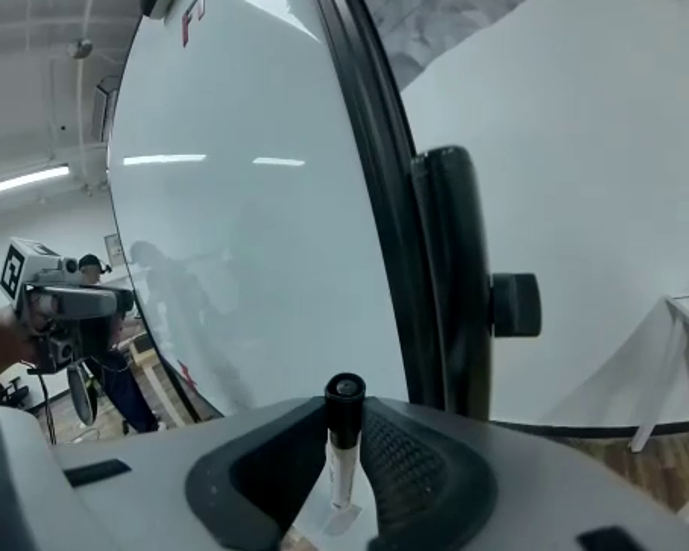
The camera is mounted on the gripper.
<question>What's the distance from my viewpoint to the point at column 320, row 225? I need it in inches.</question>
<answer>4.6 inches</answer>
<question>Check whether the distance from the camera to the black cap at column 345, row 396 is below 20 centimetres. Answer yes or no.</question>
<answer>yes</answer>
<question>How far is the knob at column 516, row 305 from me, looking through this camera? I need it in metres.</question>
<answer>0.070 metres</answer>
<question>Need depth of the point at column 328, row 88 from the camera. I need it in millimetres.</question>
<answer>91 millimetres</answer>
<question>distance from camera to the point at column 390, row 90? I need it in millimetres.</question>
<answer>78 millimetres</answer>
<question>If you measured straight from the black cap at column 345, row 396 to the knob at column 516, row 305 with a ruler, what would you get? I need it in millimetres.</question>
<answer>81 millimetres</answer>
